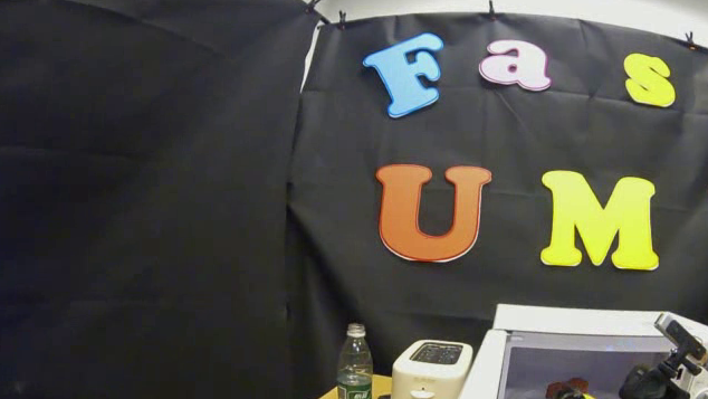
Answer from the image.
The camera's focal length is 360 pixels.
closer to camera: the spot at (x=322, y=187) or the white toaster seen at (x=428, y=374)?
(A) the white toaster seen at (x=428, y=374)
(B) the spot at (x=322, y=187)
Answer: (A)
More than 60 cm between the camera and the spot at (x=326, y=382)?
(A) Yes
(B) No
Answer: (A)
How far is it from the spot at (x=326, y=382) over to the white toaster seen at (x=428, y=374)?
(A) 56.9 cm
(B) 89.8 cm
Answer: (A)
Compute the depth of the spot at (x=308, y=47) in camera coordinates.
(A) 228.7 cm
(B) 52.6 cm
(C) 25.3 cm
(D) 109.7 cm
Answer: (D)
